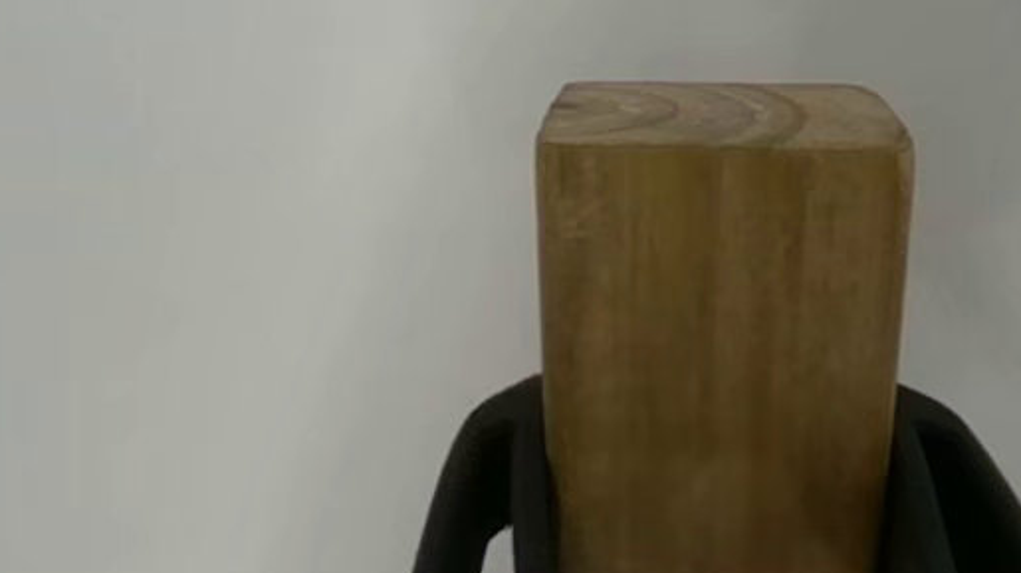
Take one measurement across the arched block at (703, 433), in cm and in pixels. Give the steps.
Real size ≈ 2.9 cm
Endpoints: (548, 433), (891, 433)
Size in pixels = 891 - 548 = 343 px
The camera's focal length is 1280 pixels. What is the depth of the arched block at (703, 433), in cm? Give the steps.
Distance = focal length × real size / size in pixels = 1280 × 2.9 / 343 = 10.8 cm
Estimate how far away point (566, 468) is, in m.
0.110
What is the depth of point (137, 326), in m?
0.189
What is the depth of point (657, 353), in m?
0.105
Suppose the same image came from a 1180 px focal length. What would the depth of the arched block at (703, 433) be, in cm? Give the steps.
Distance = focal length × real size / size in pixels = 1180 × 2.9 / 343 = 10.0 cm
